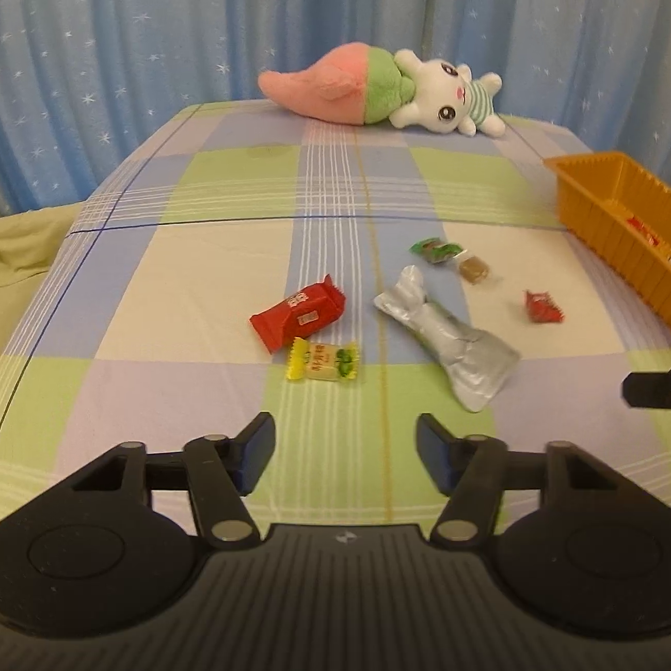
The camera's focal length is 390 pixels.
In camera coordinates, the red packet has a depth of 25.7 centimeters.
In camera coordinates, the yellow candy has a depth of 25.0 centimeters.
From the red packet at (299, 313) to the yellow candy at (323, 360) it is 3.6 centimeters.
At full length, the red packet measures close to 6.6 centimeters.
The width of the red packet is 3.1 centimeters.
